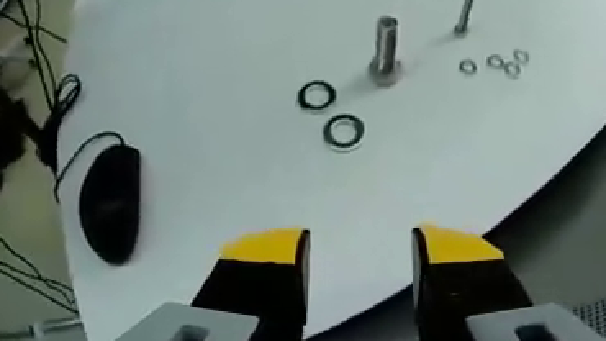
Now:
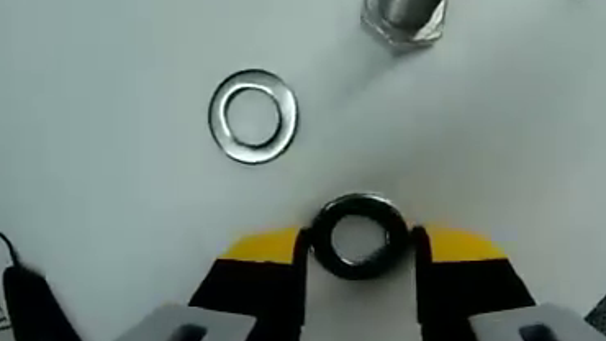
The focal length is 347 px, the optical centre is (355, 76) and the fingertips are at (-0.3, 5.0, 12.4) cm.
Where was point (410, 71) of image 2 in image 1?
[383, 93]
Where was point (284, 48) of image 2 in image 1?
[329, 73]
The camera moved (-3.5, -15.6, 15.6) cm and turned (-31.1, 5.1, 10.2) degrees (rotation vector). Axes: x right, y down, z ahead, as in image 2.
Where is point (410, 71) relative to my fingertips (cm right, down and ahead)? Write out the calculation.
Same point in image 1: (383, 93)
Lens distortion: small
Corrected for the turn = (383, 93) rotated by (31.1, -5.1, -10.2) degrees = (337, -113)
Shift in y = -113 − 71 = -184 px
Pixels from centre = -113 − 76 = -189 px
Depth = (focal length × move down − pixels from centre × move ahead) / shift = (347 × (-15.6) − (-189) × 15.6) / (-184) = (-5413.2 − (-2948.4)) / (-184) = -2464.8 / (-184) = 13.4 cm
Right of the camera = (x − centre x) × depth / focal length = (410 − 355) × 13.4 / 347 = 2.1 cm
Down from the camera = (y − centre y) × depth / focal length = (71 − 76) × 13.4 / 347 = -0.2 cm
From the fingertips = (right, down, depth) − fingertips = (2.1, -0.2, 13.4) − (-0.3, 5.0, 12.4) = (2.4, -5.2, 1.0) cm
Would closing now pinch that exact spot? no
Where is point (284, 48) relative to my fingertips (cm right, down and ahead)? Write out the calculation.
Same point in image 1: (329, 73)
Lens distortion: small
Corrected for the turn = (329, 73) rotated by (31.1, -5.1, -10.2) degrees = (271, -128)
Shift in y = -128 − 48 = -176 px
Pixels from centre = -128 − 76 = -204 px
Depth = (focal length × move down − pixels from centre × move ahead) / shift = (347 × (-15.6) − (-204) × 15.6) / (-176) = (-5413.2 − (-3182.4)) / (-176) = -2230.8 / (-176) = 12.7 cm
Right of the camera = (x − centre x) × depth / focal length = (284 − 355) × 12.7 / 347 = -2.6 cm
Down from the camera = (y − centre y) × depth / focal length = (48 − 76) × 12.7 / 347 = -1.0 cm
From the fingertips = (right, down, depth) − fingertips = (-2.6, -1.0, 12.7) − (-0.3, 5.0, 12.4) = (-2.3, -6.0, 0.3) cm
Would closing now pinch that exact spot? no
